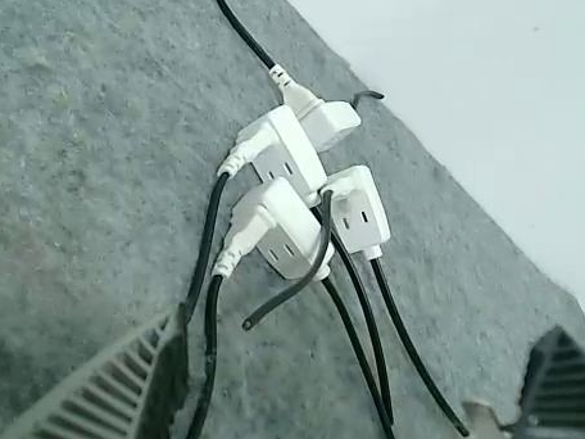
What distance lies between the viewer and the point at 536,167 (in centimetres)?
58.9

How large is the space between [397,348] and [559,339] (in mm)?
267

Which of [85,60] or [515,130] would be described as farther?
[515,130]

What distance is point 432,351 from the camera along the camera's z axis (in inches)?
16.01

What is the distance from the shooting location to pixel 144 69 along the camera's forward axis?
283 mm

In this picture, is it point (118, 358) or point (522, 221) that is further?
point (522, 221)

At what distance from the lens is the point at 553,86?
0.52 metres

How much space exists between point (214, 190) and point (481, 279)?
0.34 m

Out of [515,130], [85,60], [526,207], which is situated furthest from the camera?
[526,207]

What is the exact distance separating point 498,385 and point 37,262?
1.286ft

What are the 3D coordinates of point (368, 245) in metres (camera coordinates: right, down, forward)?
(0.046, 0.016, 0.358)

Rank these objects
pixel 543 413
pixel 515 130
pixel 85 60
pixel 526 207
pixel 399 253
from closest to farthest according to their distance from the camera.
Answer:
1. pixel 543 413
2. pixel 85 60
3. pixel 399 253
4. pixel 515 130
5. pixel 526 207

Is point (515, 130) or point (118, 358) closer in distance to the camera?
point (118, 358)

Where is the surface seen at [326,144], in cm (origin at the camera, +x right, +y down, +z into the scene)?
(2.2, -4.8, 37.2)

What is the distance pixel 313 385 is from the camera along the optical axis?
11.34 inches

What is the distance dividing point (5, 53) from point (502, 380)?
1.420 ft

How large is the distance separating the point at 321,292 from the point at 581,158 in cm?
37.7

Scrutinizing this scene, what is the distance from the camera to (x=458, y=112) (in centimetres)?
53.8

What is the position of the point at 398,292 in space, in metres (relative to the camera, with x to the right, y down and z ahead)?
(0.072, 0.050, 0.403)

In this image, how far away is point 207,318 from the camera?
0.25 meters

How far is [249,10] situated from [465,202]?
30.6 centimetres

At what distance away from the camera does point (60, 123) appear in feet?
0.74

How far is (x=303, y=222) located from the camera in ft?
0.94
